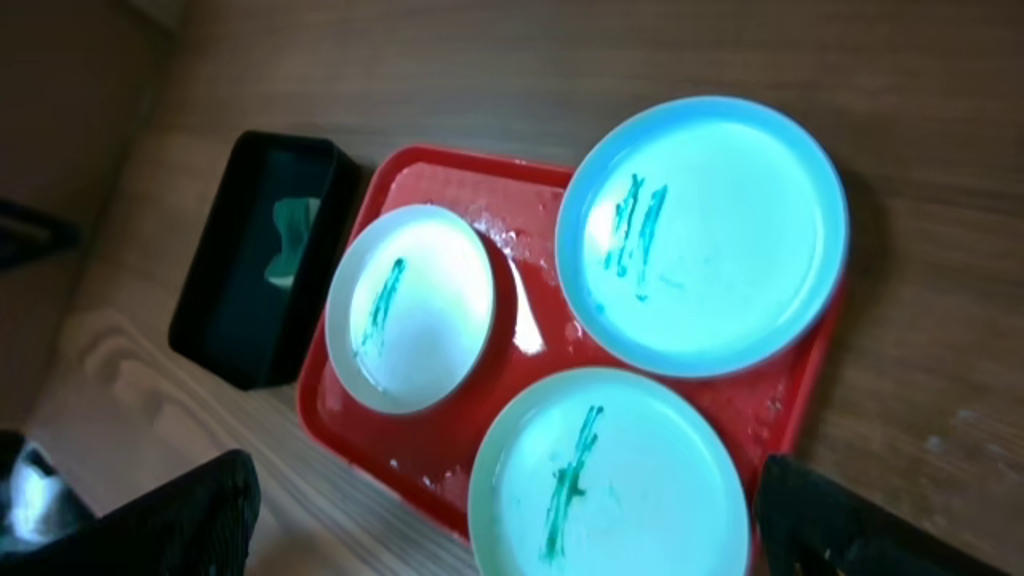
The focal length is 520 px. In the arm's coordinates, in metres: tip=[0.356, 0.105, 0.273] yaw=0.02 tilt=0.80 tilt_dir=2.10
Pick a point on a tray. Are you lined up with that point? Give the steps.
Tray: pixel (413, 450)
Spot straight below the gripper: (699, 434)
Offset right in the image ≈ -0.235 m
Offset up in the image ≈ -0.018 m
Image right, in the arm's axes = (cos(yaw), sin(yaw)) = (cos(0.02), sin(0.02)) = (1.000, 0.020)
Image up, in the arm's axes = (-sin(yaw), cos(yaw)) = (-0.020, 1.000)
Move = offset right × image right + offset up × image up = -0.235 × (1.000, 0.020) + (-0.018) × (-0.020, 1.000) = (-0.235, -0.023) m
Target = tip + move = (0.356, 0.105) + (-0.235, -0.023) = (0.121, 0.082) m
Length of the move = √((-0.235)² + (-0.023)²) = 0.236 m
Lined up (within 0.02 m)? 0.236 ≥ 0.02, so no
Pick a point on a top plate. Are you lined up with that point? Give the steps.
Top plate: pixel (701, 231)
Spot straight below the gripper: (699, 434)
Offset right in the image ≈ 0.012 m
Offset up in the image ≈ 0.134 m
Image right, in the arm's axes = (cos(yaw), sin(yaw)) = (cos(0.02), sin(0.02)) = (1.000, 0.020)
Image up, in the arm's axes = (-sin(yaw), cos(yaw)) = (-0.020, 1.000)
Move = offset right × image right + offset up × image up = 0.012 × (1.000, 0.020) + 0.134 × (-0.020, 1.000) = (0.009, 0.134) m
Target = tip + move = (0.356, 0.105) + (0.009, 0.134) = (0.365, 0.239) m
Length of the move = √(0.009² + 0.134²) = 0.134 m
Lined up (within 0.02 m)? 0.134 ≥ 0.02, so no
